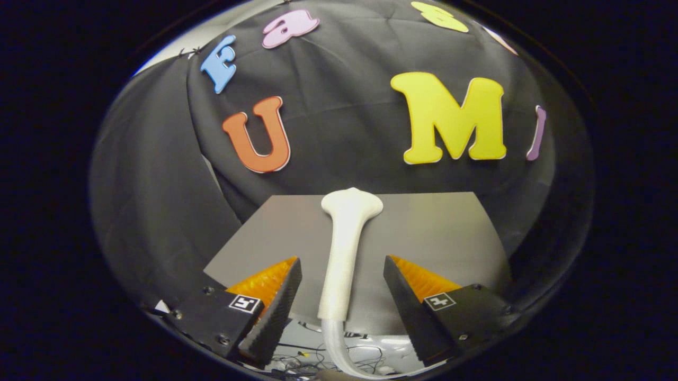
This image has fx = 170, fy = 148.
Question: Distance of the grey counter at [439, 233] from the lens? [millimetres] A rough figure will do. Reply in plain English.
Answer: Roughly 228 mm.

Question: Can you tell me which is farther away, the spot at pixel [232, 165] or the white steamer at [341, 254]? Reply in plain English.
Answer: The spot at pixel [232, 165] lies farther out.

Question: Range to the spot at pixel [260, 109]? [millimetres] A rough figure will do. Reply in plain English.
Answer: Looks like 428 mm.

